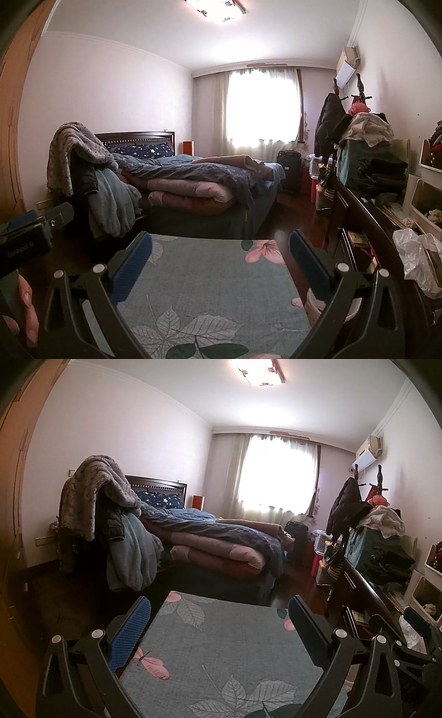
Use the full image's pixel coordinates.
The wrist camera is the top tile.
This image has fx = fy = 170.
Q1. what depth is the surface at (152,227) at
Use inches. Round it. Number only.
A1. 42

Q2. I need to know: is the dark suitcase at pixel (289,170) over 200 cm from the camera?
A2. Yes.

